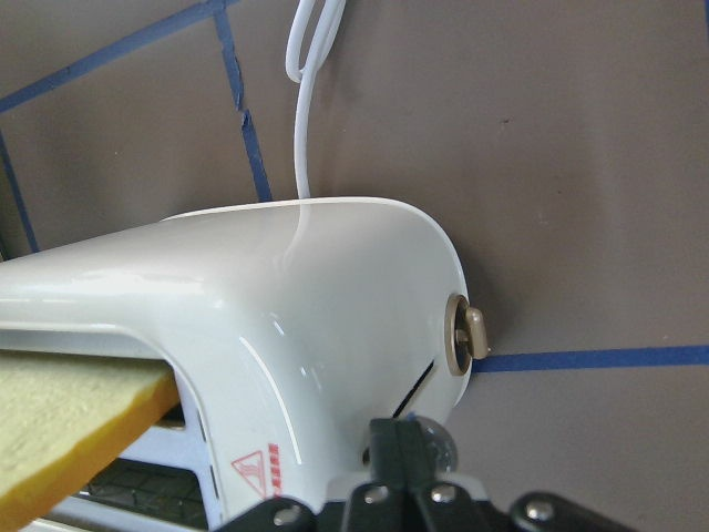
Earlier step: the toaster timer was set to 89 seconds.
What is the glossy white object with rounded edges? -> It is a toaster.
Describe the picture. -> A slice of bread sticks out of a white toaster on a brown surface marked with blue tape, with part of a black gripper at the bottom edge.
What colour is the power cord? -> White.
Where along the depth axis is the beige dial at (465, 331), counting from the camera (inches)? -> 9.3
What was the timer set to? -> 89 seconds.
